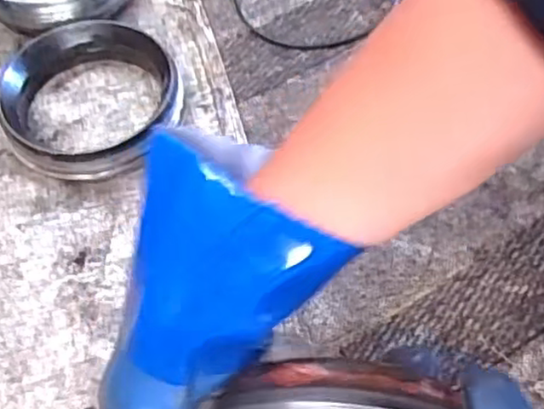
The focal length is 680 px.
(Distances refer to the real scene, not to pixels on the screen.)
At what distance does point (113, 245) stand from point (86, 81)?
7.13 inches

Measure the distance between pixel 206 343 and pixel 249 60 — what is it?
376 millimetres

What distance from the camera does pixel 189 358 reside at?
339 mm

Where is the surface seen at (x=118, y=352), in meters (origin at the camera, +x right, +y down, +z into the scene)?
(-0.082, 0.079, 0.361)

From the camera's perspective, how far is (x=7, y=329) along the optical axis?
0.508 metres

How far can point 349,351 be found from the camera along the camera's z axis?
49.6 cm

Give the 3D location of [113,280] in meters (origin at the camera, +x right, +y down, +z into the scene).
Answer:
(-0.122, 0.059, 0.526)

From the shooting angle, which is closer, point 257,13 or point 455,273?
point 455,273

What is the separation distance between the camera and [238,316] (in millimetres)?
331

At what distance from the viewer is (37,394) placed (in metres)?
0.481

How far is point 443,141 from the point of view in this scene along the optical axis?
28.1 cm

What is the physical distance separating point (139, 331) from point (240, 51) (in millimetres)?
380

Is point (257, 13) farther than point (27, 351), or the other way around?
point (257, 13)

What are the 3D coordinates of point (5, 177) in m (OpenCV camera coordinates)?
(-0.225, -0.022, 0.580)

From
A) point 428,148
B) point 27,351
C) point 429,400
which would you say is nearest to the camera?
point 428,148

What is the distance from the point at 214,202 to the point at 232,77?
34.6cm

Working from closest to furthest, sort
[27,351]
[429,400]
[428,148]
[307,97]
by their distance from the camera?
[428,148] < [429,400] < [27,351] < [307,97]

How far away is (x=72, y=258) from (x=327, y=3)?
0.357 metres

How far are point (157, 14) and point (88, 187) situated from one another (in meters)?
0.207

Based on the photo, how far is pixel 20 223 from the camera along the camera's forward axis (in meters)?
0.557

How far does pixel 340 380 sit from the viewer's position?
332 mm

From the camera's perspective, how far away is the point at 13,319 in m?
0.512

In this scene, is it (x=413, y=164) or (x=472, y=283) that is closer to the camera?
(x=413, y=164)
